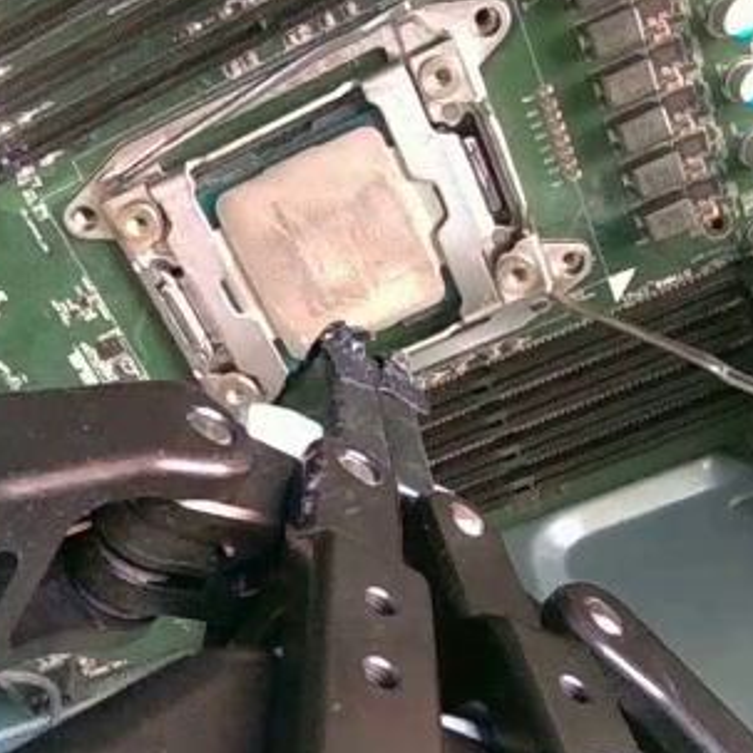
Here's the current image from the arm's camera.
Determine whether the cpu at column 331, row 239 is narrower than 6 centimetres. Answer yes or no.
yes
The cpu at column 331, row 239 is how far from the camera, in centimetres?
21.2 centimetres
